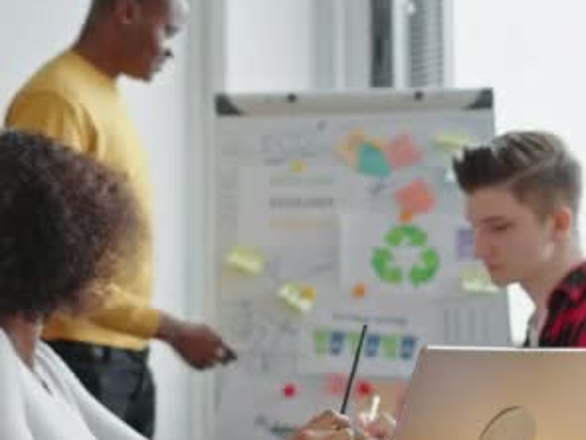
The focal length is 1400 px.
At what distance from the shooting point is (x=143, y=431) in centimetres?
328

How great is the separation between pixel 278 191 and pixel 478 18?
2.68 feet

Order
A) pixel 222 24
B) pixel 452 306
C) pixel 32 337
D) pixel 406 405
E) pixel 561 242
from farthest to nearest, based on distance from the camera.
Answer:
pixel 222 24 > pixel 452 306 > pixel 561 242 > pixel 32 337 > pixel 406 405

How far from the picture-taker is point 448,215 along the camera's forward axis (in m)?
3.33

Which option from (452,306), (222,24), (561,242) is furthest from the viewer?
(222,24)

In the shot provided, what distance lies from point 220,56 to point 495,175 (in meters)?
1.54

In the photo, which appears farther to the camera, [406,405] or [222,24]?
[222,24]

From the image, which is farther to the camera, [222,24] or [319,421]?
[222,24]

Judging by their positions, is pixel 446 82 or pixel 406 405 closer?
pixel 406 405

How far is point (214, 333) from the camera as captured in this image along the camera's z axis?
3.14m

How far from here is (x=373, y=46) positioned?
4.12 meters

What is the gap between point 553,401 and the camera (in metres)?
1.67

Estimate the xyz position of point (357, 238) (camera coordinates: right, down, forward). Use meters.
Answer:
(0.16, 0.05, 3.40)

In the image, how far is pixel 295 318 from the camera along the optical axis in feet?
11.3

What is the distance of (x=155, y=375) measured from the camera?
3835 mm

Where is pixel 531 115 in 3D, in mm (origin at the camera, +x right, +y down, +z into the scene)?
(615, -269, 3591)

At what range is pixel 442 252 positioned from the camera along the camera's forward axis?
3.32 meters

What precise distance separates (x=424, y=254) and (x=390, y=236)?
0.32 ft

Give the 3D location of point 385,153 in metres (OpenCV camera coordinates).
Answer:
(0.22, -0.16, 3.42)

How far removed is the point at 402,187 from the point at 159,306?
0.85m

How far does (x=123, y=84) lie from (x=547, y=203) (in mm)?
1563

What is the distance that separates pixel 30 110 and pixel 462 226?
1.03 m

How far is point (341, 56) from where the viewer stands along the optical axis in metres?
4.16
